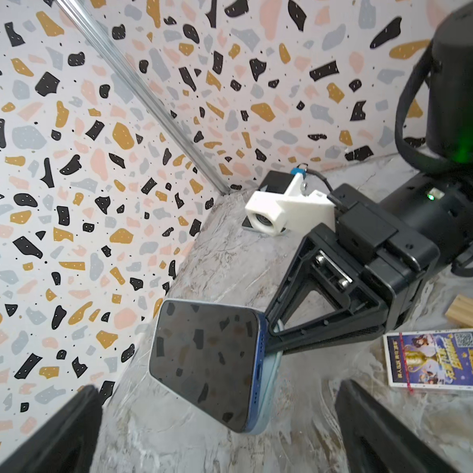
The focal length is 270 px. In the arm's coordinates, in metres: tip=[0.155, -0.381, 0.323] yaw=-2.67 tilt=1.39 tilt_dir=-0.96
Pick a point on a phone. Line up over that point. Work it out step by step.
Phone: pixel (208, 345)
Where the gripper would land: below the image
Gap right in the image ≈ -0.051 m
Gap up in the image ≈ 0.070 m
Image right, in the arm's axes = (cos(yaw), sin(yaw)) = (cos(-2.67), sin(-2.67)) = (-0.891, -0.454)
Image up, in the arm's axes = (-sin(yaw), cos(yaw)) = (0.454, -0.891)
Move = gap right × image right + gap up × image up = -0.051 × (-0.891, -0.454) + 0.070 × (0.454, -0.891) = (0.077, -0.039) m
Goal = tip + move = (0.155, -0.381) + (0.077, -0.039) = (0.232, -0.420) m
Length of the move = √(0.077² + (-0.039)²) = 0.086 m
Lined up already (within 0.02 m)? 0.086 ≥ 0.02, so no
